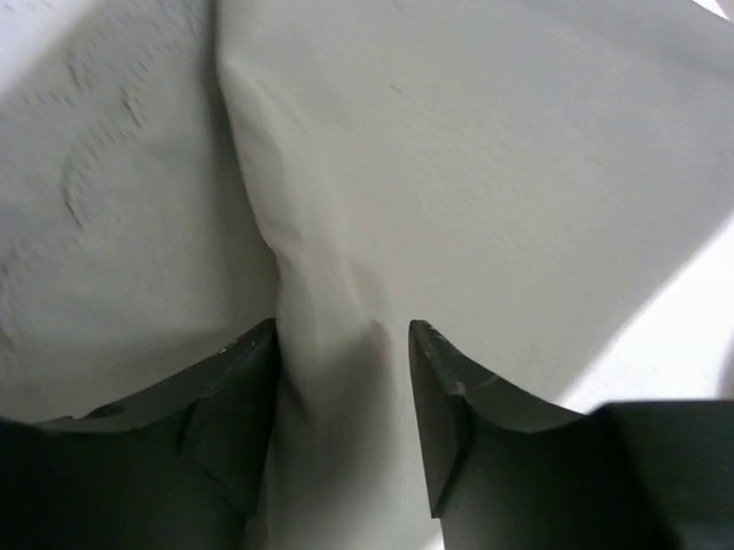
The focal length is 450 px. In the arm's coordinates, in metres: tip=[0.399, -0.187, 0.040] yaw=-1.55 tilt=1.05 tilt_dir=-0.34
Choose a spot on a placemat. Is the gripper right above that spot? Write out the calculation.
Placemat: at (493, 172)
Spot straight below the gripper: (350, 330)
Error right in the picture ≈ 0.085 m
Error up in the picture ≈ 0.070 m
Picture right, in the arm's axes = (cos(yaw), sin(yaw)) = (cos(-1.55), sin(-1.55)) = (0.021, -1.000)
Picture up, in the arm's axes = (-sin(yaw), cos(yaw)) = (1.000, 0.021)
Move = error right × picture right + error up × picture up = 0.085 × (0.021, -1.000) + 0.070 × (1.000, 0.021) = (0.072, -0.084) m
Goal = tip + move = (0.399, -0.187) + (0.072, -0.084) = (0.471, -0.271) m
Distance to move = √(0.072² + (-0.084)²) = 0.111 m
Lined up (within 0.02 m)? 0.111 ≥ 0.02, so no
